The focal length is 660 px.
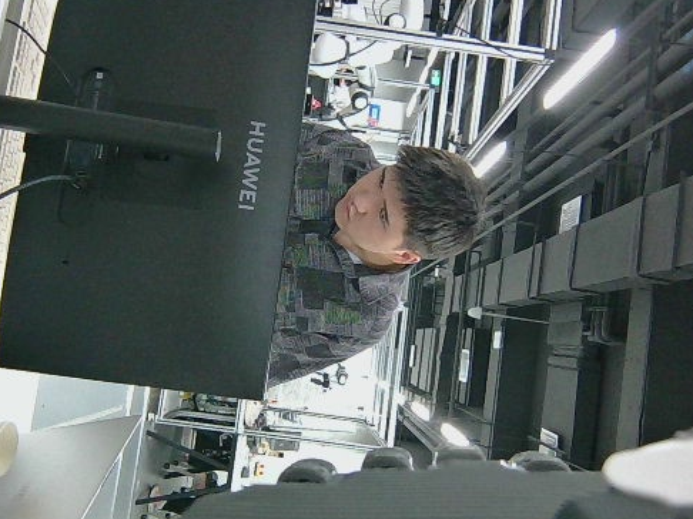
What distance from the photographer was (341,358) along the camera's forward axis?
1.289 meters

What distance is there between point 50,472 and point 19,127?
490 millimetres

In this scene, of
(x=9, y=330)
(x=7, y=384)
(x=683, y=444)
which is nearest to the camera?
(x=683, y=444)

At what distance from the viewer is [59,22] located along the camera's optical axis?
32.52 inches

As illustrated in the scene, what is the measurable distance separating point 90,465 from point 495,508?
0.944 meters

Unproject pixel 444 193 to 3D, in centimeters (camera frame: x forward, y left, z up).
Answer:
(97.9, -14.3, 9.7)

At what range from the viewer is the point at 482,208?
1.016 metres

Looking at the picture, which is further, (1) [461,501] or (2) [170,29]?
(2) [170,29]

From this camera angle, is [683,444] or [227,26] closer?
[683,444]

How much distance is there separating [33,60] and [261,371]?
51.9 centimetres

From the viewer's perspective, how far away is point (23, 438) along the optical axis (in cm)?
98.3

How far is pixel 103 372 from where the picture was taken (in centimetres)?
78.0

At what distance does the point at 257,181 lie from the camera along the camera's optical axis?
79.6 centimetres

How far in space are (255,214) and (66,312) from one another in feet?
0.840

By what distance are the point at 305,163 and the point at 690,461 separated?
1.154 metres

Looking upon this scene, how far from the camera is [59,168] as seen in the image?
0.794m

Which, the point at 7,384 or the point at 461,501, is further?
the point at 7,384

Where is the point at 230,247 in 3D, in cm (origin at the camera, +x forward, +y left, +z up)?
(78.8, 13.9, 1.4)

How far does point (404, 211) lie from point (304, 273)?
11.15 inches

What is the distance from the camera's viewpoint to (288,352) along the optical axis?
49.35 inches

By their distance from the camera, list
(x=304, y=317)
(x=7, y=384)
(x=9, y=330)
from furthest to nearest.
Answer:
(x=304, y=317) → (x=7, y=384) → (x=9, y=330)

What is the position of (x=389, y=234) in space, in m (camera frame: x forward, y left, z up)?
(1.016, -0.066, 0.038)

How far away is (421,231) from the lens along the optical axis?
99.4 cm
